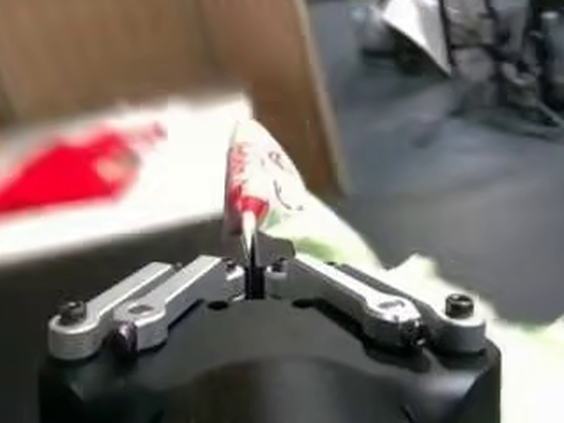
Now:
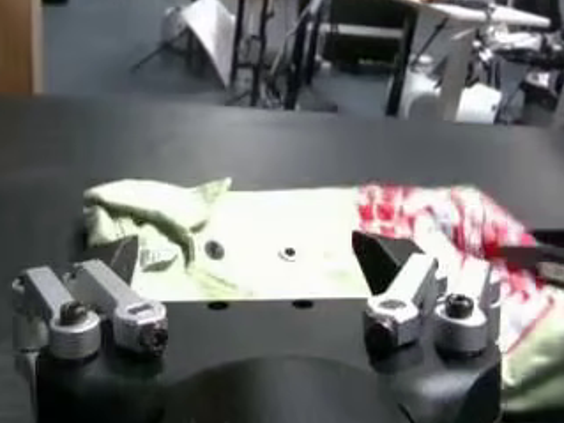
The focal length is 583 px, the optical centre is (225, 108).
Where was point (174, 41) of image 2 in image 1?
[374, 45]
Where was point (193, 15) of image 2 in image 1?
[393, 12]
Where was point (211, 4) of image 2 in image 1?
out of view
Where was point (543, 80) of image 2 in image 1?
out of view
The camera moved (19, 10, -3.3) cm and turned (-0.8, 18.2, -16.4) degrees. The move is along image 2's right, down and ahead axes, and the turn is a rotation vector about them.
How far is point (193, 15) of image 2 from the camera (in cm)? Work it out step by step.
In image 1: (393, 12)
Lens distortion: small
Without the rotation = (393, 12) rotated by (0.8, -18.2, 16.4) degrees = (226, 32)
Shift in x = 226 - 193 = 33 px
Pixels from centre = 226 - 225 = 1 px
Depth = (focal length * move right - pixels from centre * move ahead) / shift = (583 * 19 - 1 * (-3.3)) / 33 = (11077 - (-3.3)) / 33 = 11080.3 / 33 = 335.8 cm
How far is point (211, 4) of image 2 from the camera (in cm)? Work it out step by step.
In image 1: out of view, so can't triangulate
Depth by eye ≈ 353.0 cm
